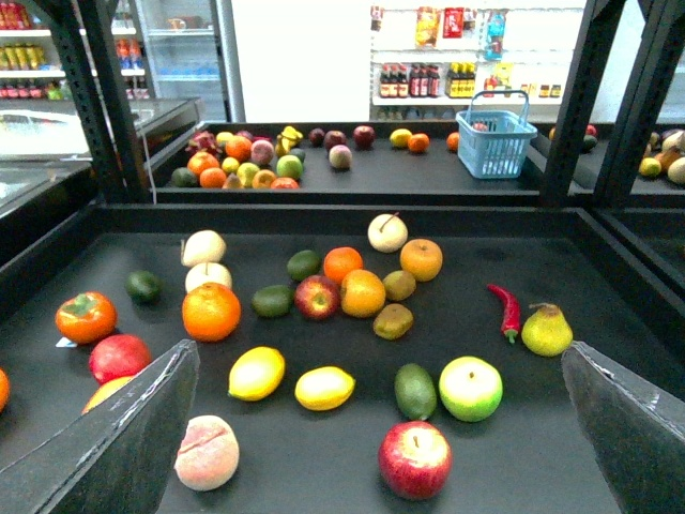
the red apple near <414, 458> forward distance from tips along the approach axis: 0.221 metres
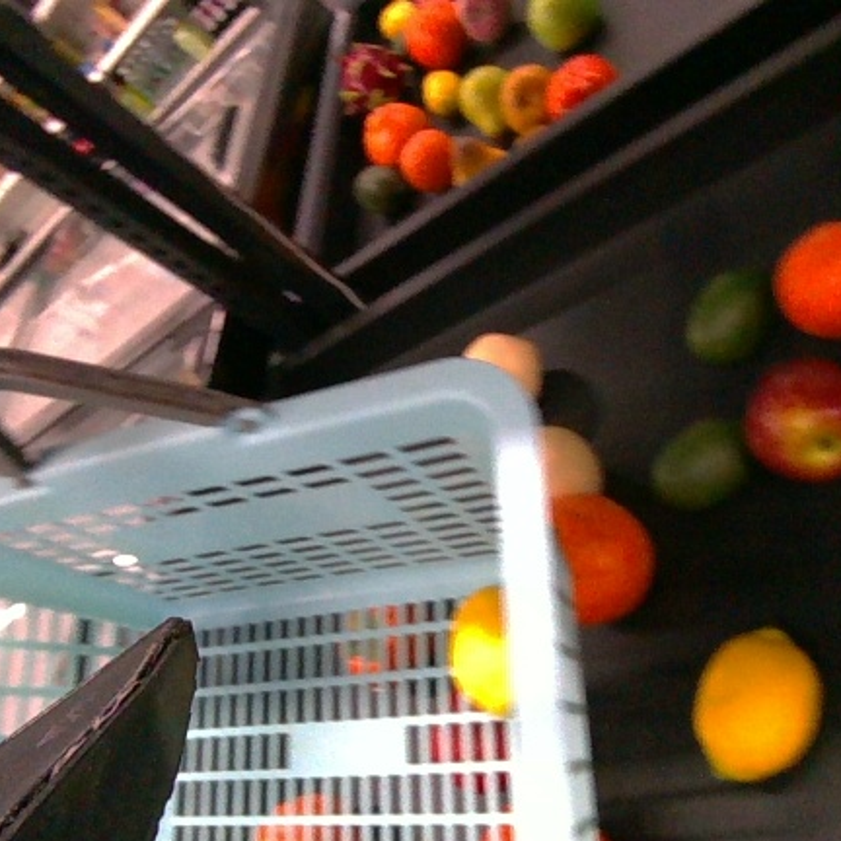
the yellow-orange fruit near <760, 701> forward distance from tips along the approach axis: 0.249 metres
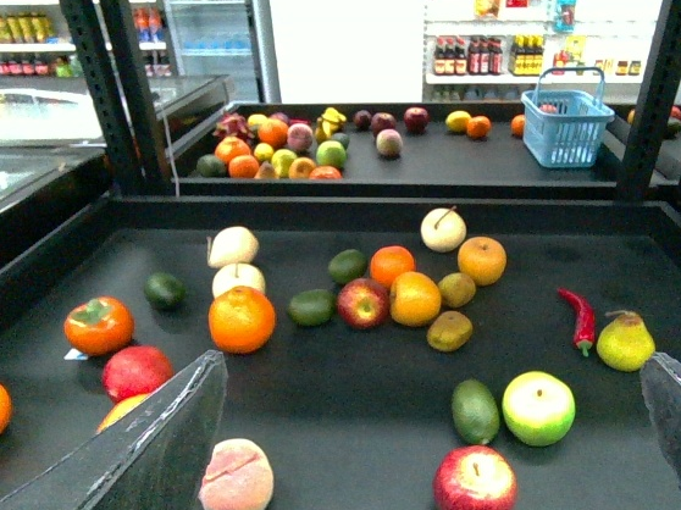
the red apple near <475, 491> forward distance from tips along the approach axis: 0.216 metres
